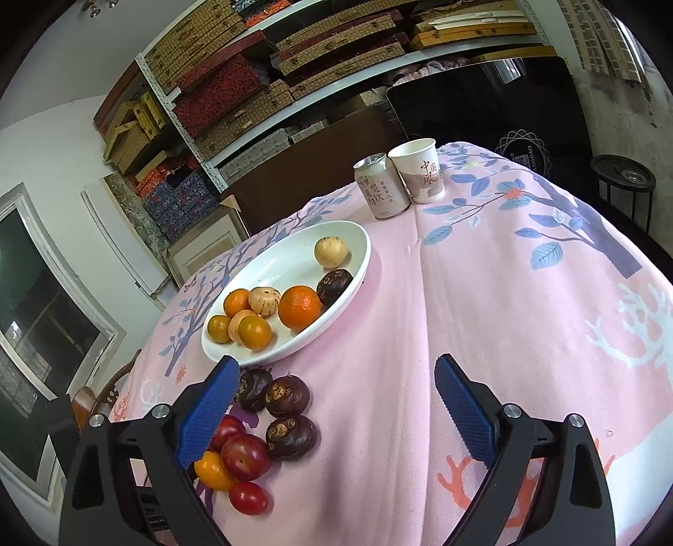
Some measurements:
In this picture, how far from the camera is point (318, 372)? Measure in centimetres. It's 22.6 cm away.
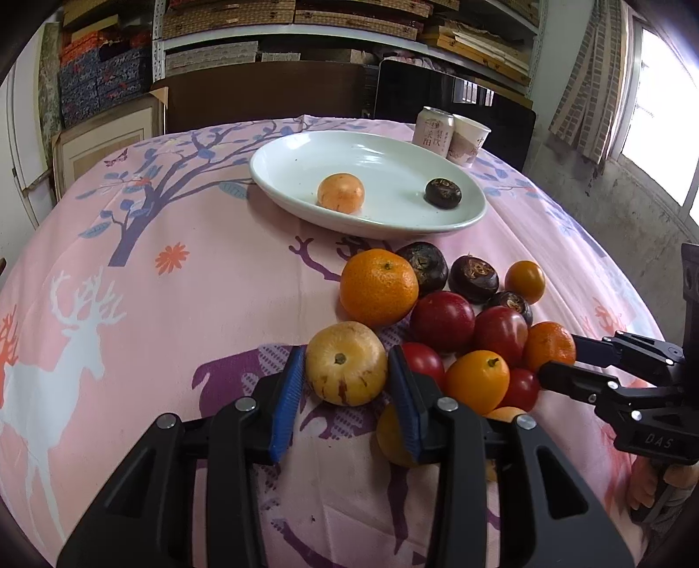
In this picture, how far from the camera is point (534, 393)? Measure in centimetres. It's 11.8 cm away.
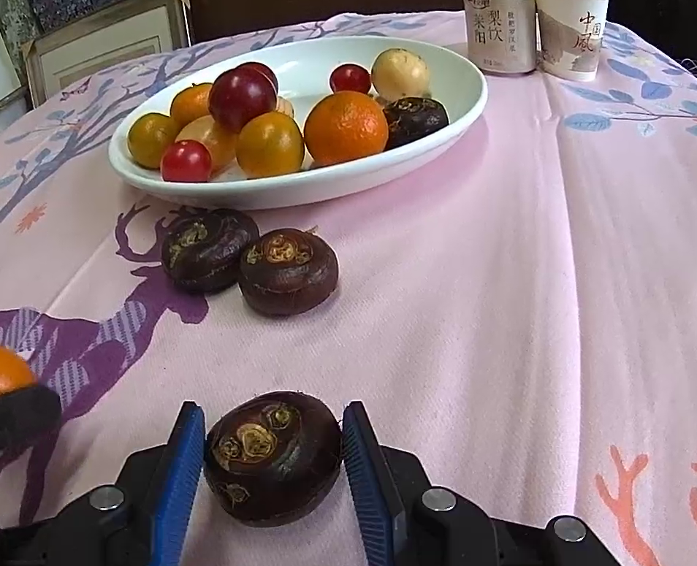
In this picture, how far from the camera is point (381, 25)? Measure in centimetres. It's 48.1 cm away.
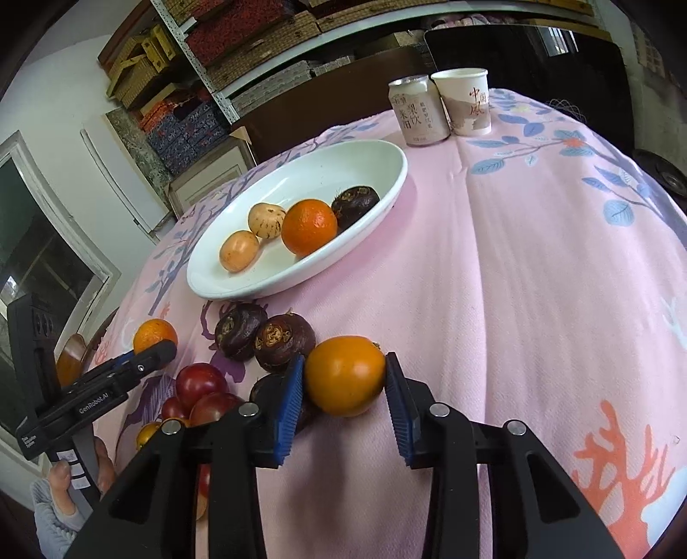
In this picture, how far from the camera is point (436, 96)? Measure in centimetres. It's 24.2 cm away.
